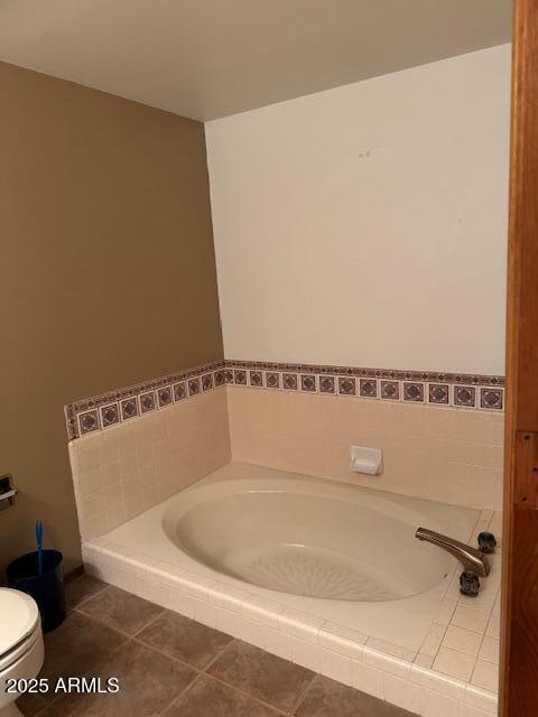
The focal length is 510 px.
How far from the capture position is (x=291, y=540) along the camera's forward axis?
8.07 feet

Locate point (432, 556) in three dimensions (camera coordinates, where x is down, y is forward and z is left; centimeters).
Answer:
(78, 198, -64)

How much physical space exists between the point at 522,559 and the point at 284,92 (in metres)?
2.04

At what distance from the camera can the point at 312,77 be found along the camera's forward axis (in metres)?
2.04

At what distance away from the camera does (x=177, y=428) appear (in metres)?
2.49

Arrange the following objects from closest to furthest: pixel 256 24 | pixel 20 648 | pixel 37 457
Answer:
1. pixel 20 648
2. pixel 256 24
3. pixel 37 457

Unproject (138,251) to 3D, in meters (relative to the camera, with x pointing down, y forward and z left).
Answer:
(-0.48, 2.25, 0.58)

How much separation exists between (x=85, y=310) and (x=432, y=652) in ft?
5.56

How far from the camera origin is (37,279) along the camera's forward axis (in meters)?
1.88

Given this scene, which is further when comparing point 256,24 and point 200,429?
point 200,429

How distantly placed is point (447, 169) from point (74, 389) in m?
1.72

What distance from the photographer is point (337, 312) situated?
235 cm

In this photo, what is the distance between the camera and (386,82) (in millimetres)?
2051

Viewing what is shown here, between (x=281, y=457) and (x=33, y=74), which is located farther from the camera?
(x=281, y=457)

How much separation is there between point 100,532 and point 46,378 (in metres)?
0.72

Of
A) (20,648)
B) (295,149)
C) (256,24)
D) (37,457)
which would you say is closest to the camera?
(20,648)

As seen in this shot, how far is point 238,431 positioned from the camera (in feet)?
9.14

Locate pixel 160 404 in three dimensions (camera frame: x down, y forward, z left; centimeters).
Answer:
(22, 239, 51)

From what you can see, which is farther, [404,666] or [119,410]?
[119,410]

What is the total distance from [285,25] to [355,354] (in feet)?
4.33

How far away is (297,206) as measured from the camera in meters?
2.36

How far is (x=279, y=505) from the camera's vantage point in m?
2.51

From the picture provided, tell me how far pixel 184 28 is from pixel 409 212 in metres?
1.07
